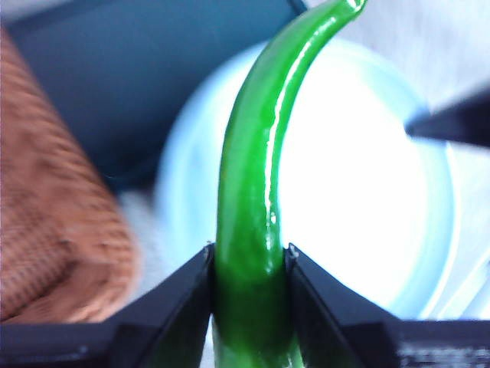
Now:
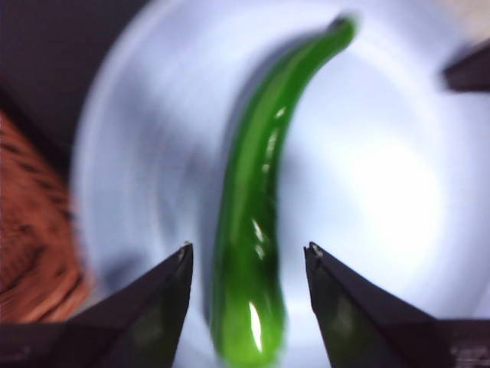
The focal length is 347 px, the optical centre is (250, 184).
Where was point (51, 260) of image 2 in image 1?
[89, 271]
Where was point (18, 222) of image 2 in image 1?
[58, 238]
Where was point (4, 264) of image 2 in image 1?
[39, 273]
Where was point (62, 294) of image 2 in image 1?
[106, 297]
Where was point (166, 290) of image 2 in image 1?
on the gripper
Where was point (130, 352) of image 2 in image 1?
on the gripper
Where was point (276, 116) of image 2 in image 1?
moved
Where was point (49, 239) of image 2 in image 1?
[89, 253]
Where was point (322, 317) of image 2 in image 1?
on the gripper
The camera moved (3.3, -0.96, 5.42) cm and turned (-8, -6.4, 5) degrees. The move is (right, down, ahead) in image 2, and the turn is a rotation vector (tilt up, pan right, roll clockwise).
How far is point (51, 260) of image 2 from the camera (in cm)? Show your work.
Same point in image 1: (89, 271)
Lens distortion: small
With the camera's turn undone = (89, 271) rotated by (8, 6.4, -5) degrees = (143, 229)
Shift in x = 143 - 51 = 92 px
Pixels from centre = 143 - 250 = -107 px
Depth = (focal length * move right - pixels from centre * move ahead) / shift = (347 * 3.3 - (-107) * 5.42) / 92 = (1145.1 - (-579.94)) / 92 = 1725.04 / 92 = 18.8 cm
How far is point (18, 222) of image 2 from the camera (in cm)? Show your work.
Same point in image 1: (58, 238)
Lens distortion: small
With the camera's turn undone = (58, 238) rotated by (8, 6.4, -5) degrees = (111, 201)
Shift in x = 111 - 18 = 93 px
Pixels from centre = 111 - 250 = -139 px
Depth = (focal length * move right - pixels from centre * move ahead) / shift = (347 * 3.3 - (-139) * 5.42) / 93 = (1145.1 - (-753.38)) / 93 = 1898.48 / 93 = 20.4 cm
